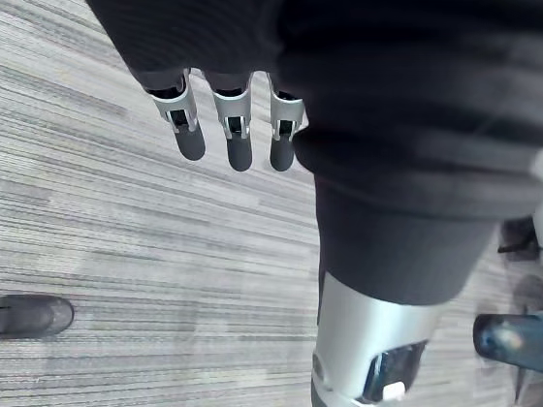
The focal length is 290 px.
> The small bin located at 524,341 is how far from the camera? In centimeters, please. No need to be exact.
100 cm or so.
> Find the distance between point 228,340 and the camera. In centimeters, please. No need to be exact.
About 61 cm.
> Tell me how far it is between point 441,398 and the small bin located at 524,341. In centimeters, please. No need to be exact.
That's roughly 41 cm.
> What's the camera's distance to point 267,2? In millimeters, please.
It's roughly 51 mm from the lens.
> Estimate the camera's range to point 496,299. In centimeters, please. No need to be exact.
Roughly 118 cm from the viewpoint.
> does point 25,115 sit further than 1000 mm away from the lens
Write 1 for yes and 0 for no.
0
